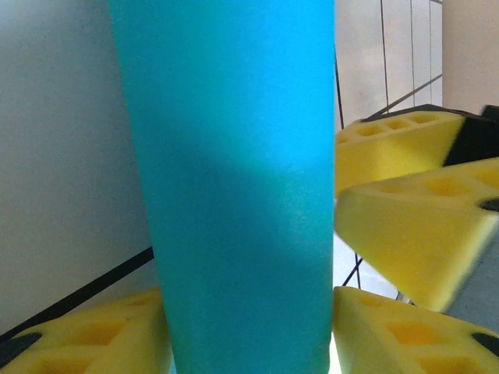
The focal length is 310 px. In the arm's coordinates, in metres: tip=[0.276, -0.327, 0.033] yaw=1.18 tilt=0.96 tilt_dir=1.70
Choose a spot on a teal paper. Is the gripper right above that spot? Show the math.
Teal paper: at (229, 78)
Where the gripper would land: (252, 301)
Gap right in the picture ≈ -0.033 m
Gap up in the picture ≈ 0.054 m
Picture right, in the arm's axes = (cos(yaw), sin(yaw)) = (cos(1.18), sin(1.18)) = (0.381, 0.925)
Picture up, in the arm's axes = (-sin(yaw), cos(yaw)) = (-0.925, 0.381)
Move = gap right × picture right + gap up × picture up = -0.033 × (0.381, 0.925) + 0.054 × (-0.925, 0.381) = (-0.063, -0.010) m
Target = tip + move = (0.276, -0.327) + (-0.063, -0.010) = (0.213, -0.337) m
Distance to move = √((-0.063)² + (-0.010)²) = 0.064 m
Lined up (within 0.02 m)? 0.064 ≥ 0.02, so no
